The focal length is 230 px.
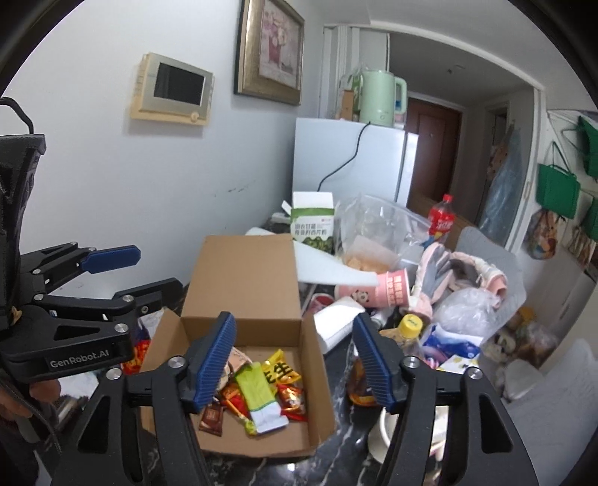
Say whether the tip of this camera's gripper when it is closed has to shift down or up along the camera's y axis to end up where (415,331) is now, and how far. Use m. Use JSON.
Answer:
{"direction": "down", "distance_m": 0.061}

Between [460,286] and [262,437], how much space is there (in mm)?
607

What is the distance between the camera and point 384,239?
1.803 feet

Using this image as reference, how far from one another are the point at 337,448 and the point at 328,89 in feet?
5.586

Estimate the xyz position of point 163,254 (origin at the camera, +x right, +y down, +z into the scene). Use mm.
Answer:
(-331, -1, 520)

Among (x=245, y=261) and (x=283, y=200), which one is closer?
(x=245, y=261)

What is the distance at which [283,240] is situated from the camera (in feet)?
1.878

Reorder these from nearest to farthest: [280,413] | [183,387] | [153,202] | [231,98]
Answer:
[183,387] < [280,413] < [153,202] < [231,98]

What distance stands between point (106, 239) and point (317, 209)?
0.546m

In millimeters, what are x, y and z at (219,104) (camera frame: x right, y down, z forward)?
(-215, -436, 536)

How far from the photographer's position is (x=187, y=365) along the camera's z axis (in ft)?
0.261

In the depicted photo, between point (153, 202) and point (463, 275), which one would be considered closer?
point (153, 202)

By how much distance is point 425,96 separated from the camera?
2.382 metres

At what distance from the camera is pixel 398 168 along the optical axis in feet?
2.635

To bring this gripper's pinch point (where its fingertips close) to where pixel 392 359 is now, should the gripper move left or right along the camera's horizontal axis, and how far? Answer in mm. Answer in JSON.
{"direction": "right", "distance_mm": 41}

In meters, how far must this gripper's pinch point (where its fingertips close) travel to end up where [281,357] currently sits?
0.301

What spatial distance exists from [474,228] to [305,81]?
3.575 ft

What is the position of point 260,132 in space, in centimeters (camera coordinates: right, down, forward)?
(-12.8, -46.5, 77.9)

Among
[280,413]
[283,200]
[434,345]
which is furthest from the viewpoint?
[283,200]

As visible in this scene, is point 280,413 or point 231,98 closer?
point 280,413

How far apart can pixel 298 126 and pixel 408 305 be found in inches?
31.56

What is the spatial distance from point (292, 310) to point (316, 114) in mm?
1319

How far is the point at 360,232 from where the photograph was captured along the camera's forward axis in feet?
1.923

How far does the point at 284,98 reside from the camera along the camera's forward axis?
0.782 metres

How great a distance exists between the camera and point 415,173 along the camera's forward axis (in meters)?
3.112

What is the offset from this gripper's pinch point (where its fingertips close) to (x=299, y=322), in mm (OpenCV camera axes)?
(8, 87, 285)

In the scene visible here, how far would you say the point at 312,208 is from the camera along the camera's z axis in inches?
25.50
